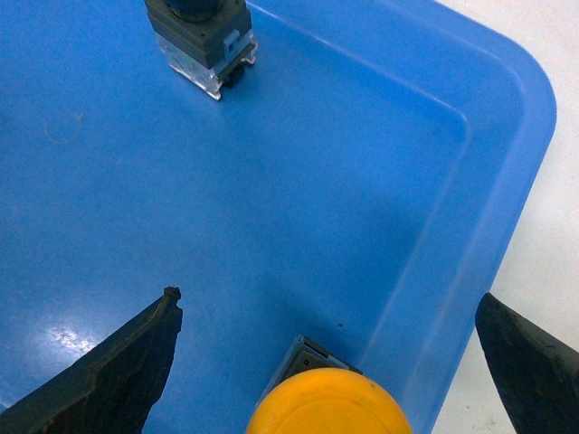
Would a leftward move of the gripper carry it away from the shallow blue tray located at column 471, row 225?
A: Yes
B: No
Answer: A: Yes
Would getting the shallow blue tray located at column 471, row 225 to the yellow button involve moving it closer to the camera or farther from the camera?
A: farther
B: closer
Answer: B: closer
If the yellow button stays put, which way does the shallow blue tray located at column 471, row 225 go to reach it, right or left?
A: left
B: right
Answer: A: left
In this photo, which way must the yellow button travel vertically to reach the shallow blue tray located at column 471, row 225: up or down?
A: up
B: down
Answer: A: up
